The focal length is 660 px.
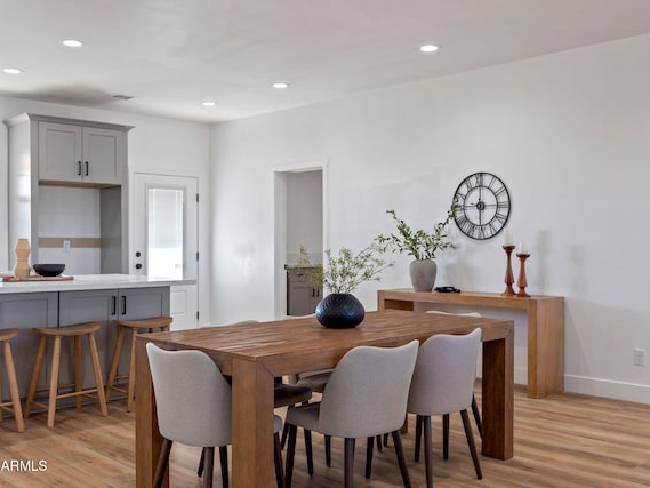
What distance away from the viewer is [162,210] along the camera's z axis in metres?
8.25

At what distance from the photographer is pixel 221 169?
8526 mm

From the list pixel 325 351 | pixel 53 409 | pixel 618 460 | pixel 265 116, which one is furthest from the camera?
pixel 265 116

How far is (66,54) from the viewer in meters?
5.38

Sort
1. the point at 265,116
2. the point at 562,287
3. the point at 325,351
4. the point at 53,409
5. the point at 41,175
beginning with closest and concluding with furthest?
1. the point at 325,351
2. the point at 53,409
3. the point at 562,287
4. the point at 41,175
5. the point at 265,116

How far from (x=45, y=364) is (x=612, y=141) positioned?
14.7ft

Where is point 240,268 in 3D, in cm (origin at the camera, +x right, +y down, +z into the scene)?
(-105, 30, 825)

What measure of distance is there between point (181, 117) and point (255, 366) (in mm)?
6167

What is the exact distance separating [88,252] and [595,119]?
17.9 feet

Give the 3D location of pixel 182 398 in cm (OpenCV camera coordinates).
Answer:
(-58, 63, 271)

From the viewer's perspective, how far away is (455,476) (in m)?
3.37

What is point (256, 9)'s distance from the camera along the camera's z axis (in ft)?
14.2

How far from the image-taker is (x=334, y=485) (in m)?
3.26

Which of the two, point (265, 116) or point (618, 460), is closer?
point (618, 460)

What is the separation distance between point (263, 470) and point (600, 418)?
287cm

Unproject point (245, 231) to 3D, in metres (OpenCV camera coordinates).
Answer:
(-0.99, -0.16, 8.19)

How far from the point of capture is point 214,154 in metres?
8.64

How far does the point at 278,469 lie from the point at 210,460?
0.39 metres

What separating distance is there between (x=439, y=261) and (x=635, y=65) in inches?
90.7

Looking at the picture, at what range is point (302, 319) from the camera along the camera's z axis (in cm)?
379

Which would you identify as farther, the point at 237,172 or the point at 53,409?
the point at 237,172

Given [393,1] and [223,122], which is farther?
[223,122]

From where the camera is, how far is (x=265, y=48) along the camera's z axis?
5.22m
